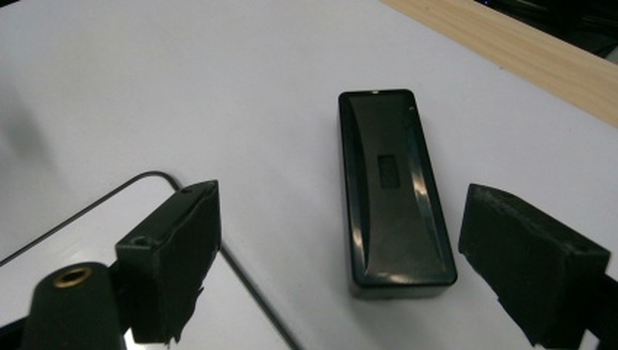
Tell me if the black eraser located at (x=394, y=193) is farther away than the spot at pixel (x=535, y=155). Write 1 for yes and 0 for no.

0

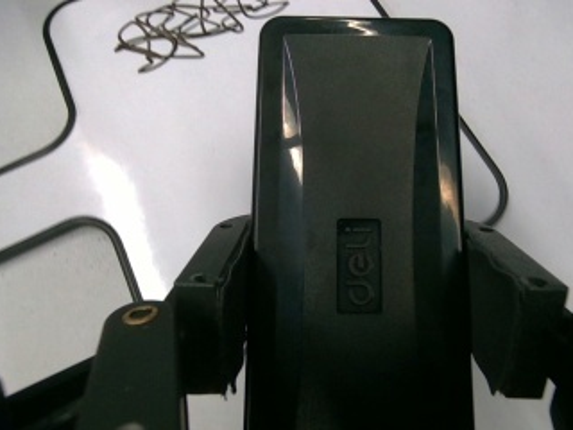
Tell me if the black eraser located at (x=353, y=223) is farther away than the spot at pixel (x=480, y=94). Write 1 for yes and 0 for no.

0

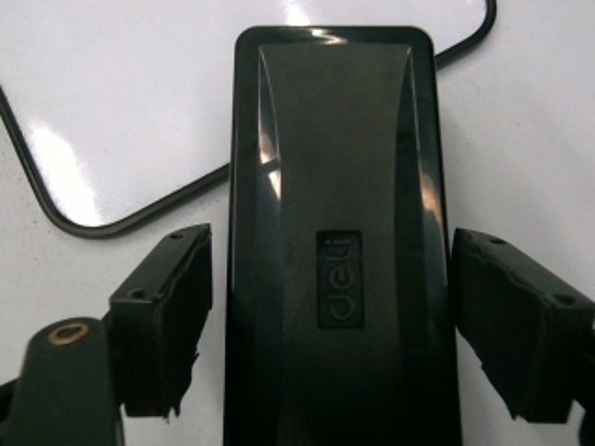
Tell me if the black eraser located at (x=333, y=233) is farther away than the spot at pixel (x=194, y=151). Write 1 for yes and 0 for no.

0

